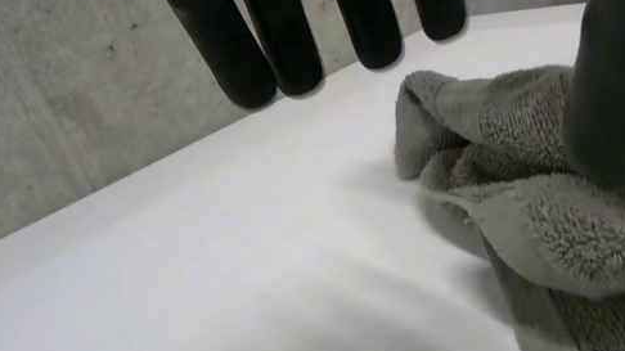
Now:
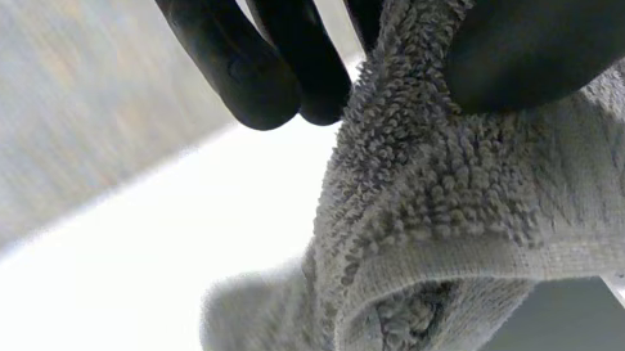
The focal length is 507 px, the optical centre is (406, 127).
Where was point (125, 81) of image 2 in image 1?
out of view
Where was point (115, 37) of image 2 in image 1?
out of view
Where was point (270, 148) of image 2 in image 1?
out of view
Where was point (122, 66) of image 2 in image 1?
out of view
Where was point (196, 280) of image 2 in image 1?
out of view
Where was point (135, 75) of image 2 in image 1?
out of view
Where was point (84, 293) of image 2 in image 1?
out of view
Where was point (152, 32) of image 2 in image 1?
out of view
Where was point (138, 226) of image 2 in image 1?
out of view
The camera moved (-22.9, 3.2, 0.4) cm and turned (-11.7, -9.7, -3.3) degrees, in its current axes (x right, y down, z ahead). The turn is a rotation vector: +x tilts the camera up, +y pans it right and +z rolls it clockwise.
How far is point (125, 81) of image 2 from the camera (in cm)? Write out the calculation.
In image 1: out of view, so can't triangulate
Depth by eye: about 52.6 cm
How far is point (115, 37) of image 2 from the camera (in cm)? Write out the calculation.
In image 1: out of view, so can't triangulate
Depth by eye: about 51.1 cm
